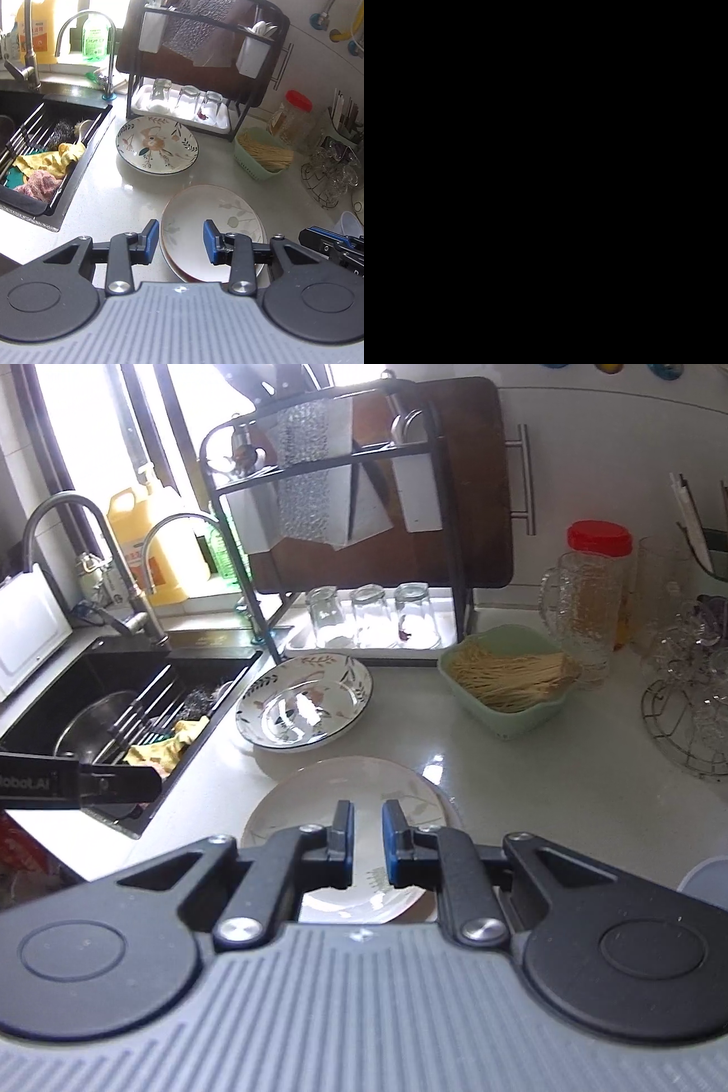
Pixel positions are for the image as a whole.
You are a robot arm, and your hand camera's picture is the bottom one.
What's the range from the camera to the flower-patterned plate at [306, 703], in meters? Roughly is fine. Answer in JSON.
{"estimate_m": 0.55}
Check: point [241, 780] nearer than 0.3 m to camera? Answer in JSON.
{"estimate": false}
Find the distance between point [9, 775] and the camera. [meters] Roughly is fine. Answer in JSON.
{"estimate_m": 0.10}
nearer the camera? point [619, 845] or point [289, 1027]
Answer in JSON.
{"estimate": "point [289, 1027]"}
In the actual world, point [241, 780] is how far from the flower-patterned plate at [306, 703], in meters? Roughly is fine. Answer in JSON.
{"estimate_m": 0.14}
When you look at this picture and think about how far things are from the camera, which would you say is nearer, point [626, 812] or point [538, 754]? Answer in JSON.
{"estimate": "point [626, 812]"}
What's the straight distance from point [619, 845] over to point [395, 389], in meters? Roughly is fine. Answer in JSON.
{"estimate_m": 0.53}
